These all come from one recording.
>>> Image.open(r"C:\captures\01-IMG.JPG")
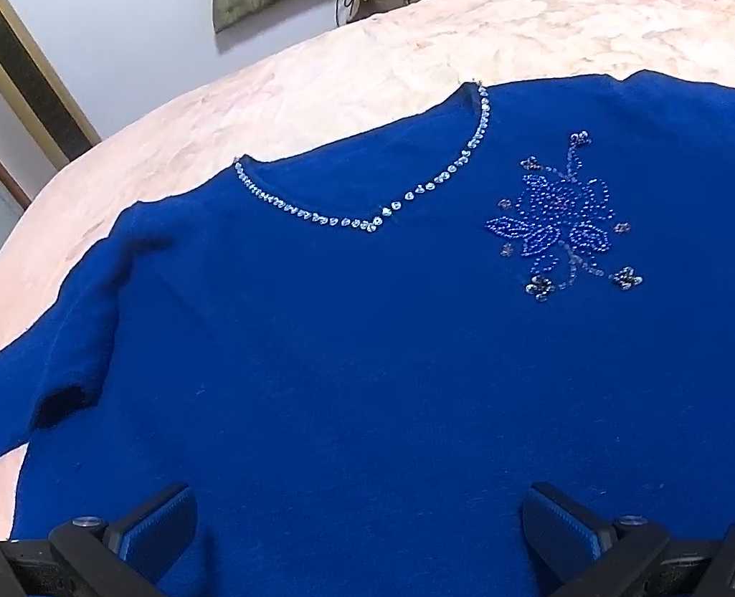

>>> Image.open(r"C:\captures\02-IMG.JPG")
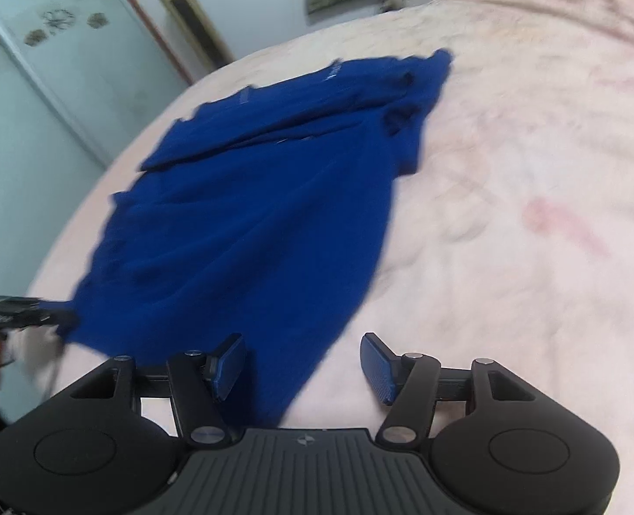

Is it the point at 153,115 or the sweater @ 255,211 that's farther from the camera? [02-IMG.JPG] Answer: The point at 153,115.
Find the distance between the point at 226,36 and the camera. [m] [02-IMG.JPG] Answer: Around 1.314 m.
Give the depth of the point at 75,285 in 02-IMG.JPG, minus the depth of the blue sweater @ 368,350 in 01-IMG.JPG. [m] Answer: 0.112 m.
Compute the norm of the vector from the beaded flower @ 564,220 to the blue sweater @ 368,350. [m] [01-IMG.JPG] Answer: Around 0.107 m.
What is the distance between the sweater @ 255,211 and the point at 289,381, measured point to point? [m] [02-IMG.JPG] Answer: Around 0.142 m.
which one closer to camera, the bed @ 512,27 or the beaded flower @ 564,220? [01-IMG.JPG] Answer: The beaded flower.
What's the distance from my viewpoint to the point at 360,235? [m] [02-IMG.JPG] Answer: Around 0.192 m.
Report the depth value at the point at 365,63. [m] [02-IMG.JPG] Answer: Around 0.381 m.
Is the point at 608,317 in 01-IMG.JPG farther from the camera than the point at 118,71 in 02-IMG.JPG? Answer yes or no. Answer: No.
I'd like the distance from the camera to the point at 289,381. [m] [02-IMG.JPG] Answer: Around 0.153 m.
